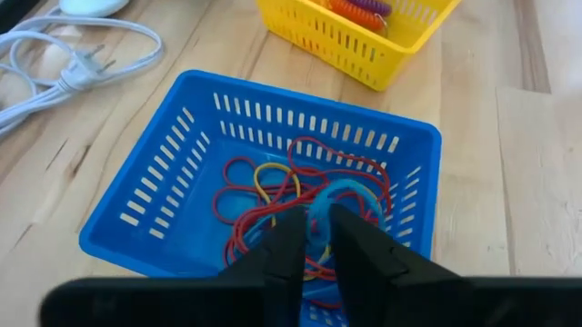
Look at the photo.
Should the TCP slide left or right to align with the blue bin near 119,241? The blue bin near 119,241? left.
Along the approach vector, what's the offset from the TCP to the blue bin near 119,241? Looks like 1.1 inches.
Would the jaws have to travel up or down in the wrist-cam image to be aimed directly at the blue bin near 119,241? Looks like down.
